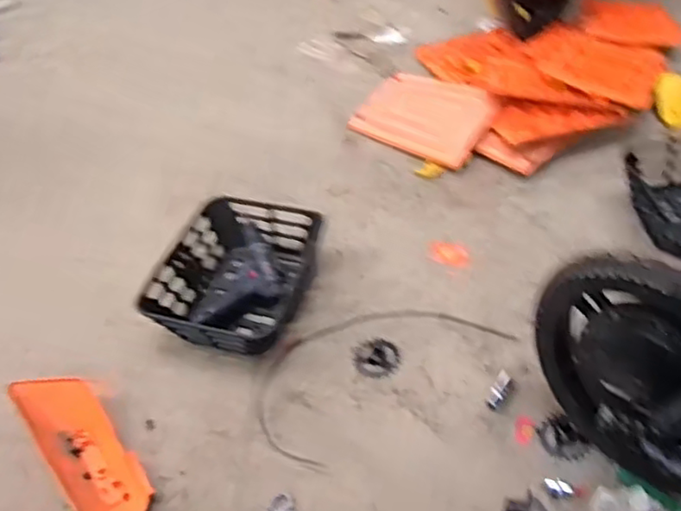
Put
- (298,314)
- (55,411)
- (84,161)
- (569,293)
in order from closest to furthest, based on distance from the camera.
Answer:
(569,293) → (55,411) → (298,314) → (84,161)

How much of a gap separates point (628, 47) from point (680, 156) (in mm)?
392

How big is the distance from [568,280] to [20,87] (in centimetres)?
171.6

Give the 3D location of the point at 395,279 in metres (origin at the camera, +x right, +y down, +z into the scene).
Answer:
(0.117, 0.050, 1.282)

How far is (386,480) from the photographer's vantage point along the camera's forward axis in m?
1.00

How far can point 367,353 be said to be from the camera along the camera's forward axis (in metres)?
1.16

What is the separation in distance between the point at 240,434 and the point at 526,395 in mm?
499

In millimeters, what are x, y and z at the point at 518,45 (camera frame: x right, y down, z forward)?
(506, -588, 1770)

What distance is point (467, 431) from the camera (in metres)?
1.03

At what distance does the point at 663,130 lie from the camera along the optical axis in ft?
4.69

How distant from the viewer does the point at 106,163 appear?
164.2cm

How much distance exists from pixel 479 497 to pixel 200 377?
1.795 feet

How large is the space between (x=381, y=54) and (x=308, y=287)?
884mm

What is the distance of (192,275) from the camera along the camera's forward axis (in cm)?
127.1

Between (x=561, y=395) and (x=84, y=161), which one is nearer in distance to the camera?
(x=561, y=395)

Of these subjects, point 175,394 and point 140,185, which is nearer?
point 175,394

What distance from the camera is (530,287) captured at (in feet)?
3.99

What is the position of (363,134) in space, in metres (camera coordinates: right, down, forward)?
(0.067, -0.305, 1.632)

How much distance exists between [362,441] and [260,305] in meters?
0.34

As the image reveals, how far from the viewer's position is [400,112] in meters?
1.65

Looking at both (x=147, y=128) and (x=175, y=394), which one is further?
(x=147, y=128)

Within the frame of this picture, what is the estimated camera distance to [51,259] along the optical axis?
1410 millimetres

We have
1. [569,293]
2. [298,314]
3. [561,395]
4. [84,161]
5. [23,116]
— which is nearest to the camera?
[569,293]
